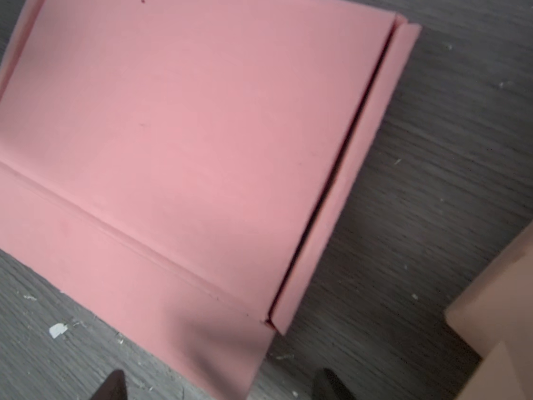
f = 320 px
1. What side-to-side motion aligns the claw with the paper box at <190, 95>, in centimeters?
left by 1.0
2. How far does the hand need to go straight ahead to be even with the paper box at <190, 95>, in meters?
0.061
